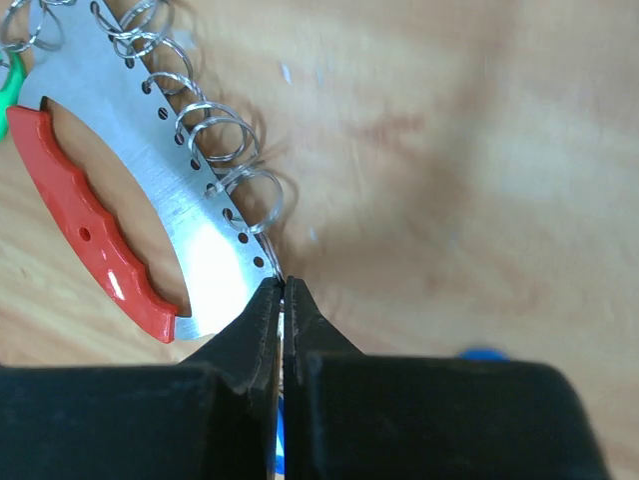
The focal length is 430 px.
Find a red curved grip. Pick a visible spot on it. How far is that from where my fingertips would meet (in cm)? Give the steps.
Where the fingertips would meet: pixel (265, 289), depth ≈ 14.9 cm
Red curved grip: pixel (89, 225), depth ≈ 18.0 cm
Ahead = object depth - fingertip depth = 18.0 - 14.9 = 3.1 cm
Right of the fingertips ≈ -7.6 cm
Down from the fingertips ≈ -2.3 cm
Total distance = √(ahead² + right² + down²) = √(3.1² + (-7.6)² + (-2.3)²) = 8.5 cm
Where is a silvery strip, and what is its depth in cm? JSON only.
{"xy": [154, 150], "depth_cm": 15.8}
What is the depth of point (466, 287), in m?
0.14
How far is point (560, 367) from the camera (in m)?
0.14
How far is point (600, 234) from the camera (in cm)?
12.0
